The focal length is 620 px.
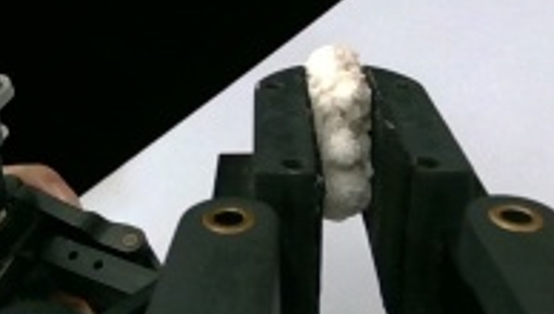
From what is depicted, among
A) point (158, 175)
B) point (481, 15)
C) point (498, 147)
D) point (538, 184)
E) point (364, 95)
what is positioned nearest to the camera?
point (364, 95)

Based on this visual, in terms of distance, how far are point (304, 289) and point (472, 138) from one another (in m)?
0.234

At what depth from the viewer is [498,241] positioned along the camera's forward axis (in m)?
0.068

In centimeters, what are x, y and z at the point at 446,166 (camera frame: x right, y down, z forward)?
(2.1, 0.1, 7.9)

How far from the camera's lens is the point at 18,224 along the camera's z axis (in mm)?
189

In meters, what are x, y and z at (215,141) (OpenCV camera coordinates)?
(-0.043, -0.012, 0.437)

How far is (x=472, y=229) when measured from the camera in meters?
0.070

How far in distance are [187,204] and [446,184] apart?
0.329 meters

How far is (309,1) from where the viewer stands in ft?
3.543

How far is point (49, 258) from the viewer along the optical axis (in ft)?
0.636

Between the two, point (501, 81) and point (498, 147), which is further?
point (501, 81)

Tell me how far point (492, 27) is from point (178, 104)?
0.777 m

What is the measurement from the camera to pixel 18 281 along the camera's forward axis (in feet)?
0.614

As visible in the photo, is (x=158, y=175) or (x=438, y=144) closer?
(x=438, y=144)

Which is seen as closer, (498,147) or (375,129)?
(375,129)

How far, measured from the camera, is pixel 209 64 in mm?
1063

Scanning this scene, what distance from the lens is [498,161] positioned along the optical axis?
27.8 cm

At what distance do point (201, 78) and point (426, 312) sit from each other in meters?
1.007

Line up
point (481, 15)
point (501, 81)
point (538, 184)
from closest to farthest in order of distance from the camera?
point (538, 184) < point (501, 81) < point (481, 15)

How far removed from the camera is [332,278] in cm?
28.5

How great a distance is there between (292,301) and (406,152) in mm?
24

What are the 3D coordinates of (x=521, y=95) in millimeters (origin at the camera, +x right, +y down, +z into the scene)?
(119, -30, 300)

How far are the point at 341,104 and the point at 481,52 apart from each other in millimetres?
266
